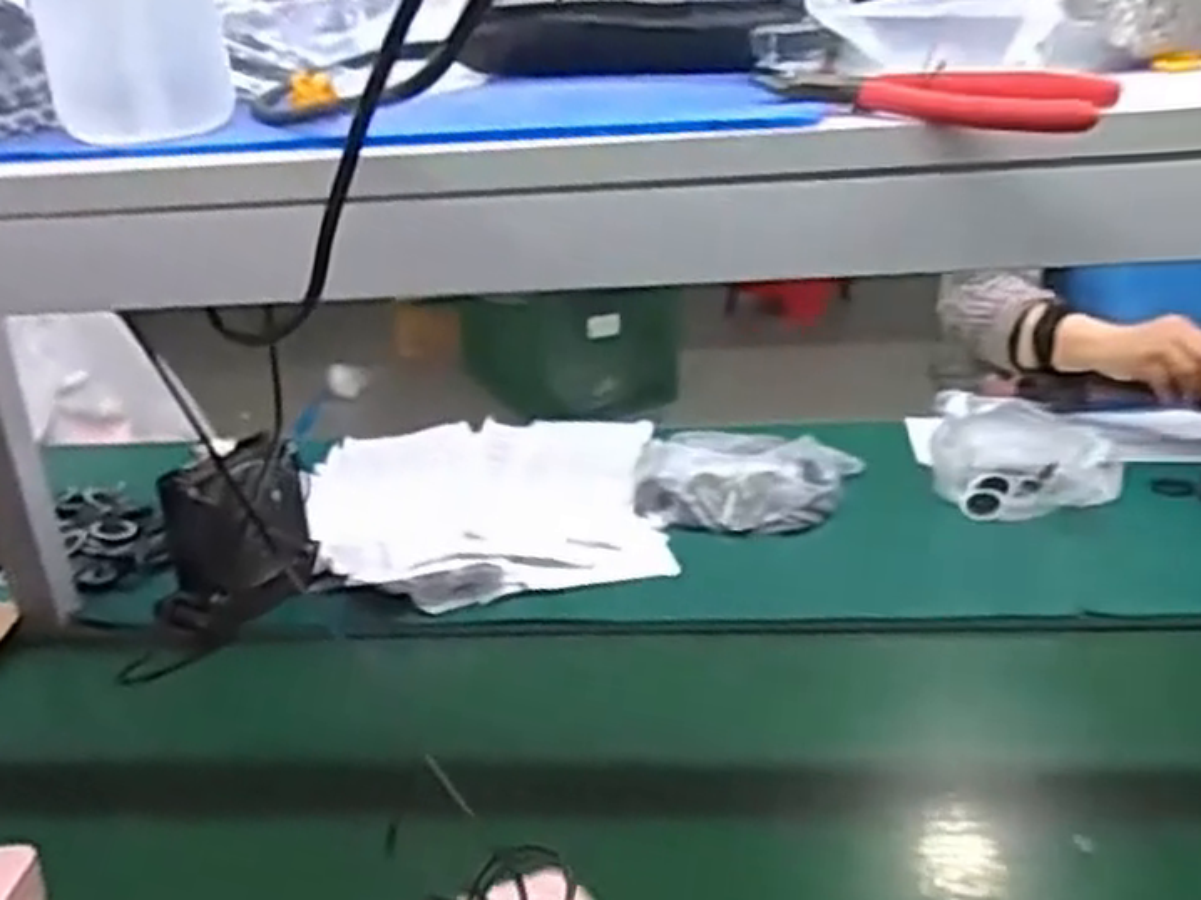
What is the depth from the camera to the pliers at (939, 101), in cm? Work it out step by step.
Opposite edges: (766, 87), (1120, 87)
Physical size across the view ≈ 13.0 cm
Apparent size = 1120 − 766 = 354 px
Focal length ≈ 1190 px
Depth = focal length × physical size ÷ apparent size = 1190 × 13.0 ÷ 354 = 43.7 cm
